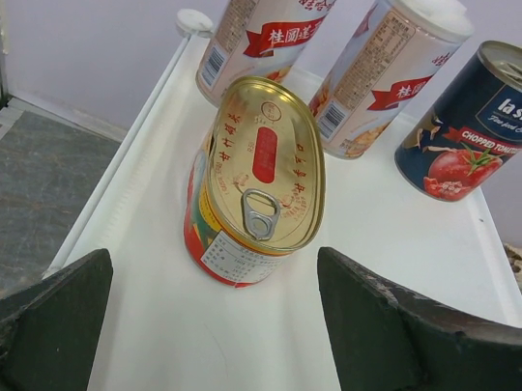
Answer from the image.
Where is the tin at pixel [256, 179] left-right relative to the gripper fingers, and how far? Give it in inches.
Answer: right by 0.9 inches
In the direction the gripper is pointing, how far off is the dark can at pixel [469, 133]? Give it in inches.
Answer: approximately 5.4 inches
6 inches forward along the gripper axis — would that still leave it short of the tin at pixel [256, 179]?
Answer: no
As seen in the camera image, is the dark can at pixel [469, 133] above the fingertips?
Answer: yes
